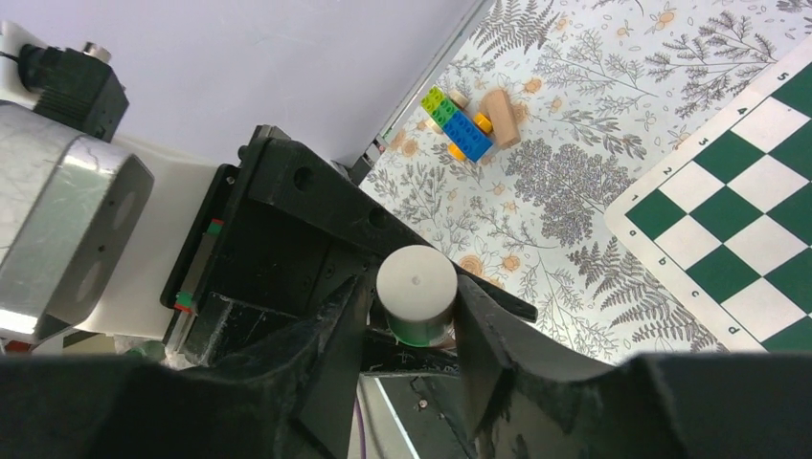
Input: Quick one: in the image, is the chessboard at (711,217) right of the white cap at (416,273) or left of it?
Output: Right
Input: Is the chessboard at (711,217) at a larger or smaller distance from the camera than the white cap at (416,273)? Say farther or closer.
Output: Farther
